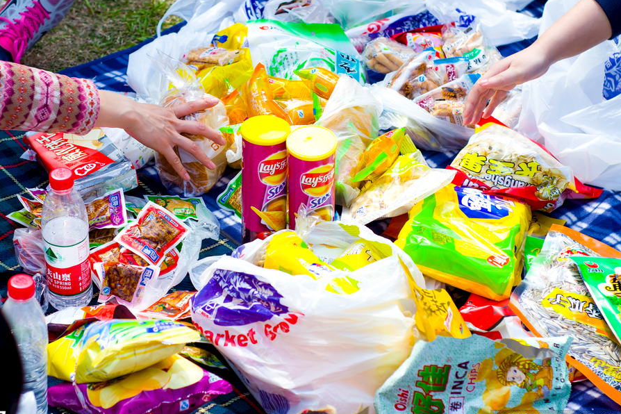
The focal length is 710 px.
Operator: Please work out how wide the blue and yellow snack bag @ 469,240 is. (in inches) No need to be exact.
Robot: 8
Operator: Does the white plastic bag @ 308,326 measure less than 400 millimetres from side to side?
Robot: Yes
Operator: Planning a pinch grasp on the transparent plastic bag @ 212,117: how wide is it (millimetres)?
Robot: 145
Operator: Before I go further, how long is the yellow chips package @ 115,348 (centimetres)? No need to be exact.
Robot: 20
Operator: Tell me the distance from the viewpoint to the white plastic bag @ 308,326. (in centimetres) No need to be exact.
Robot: 92
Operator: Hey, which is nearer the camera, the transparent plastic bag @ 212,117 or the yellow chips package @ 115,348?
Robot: yellow chips package
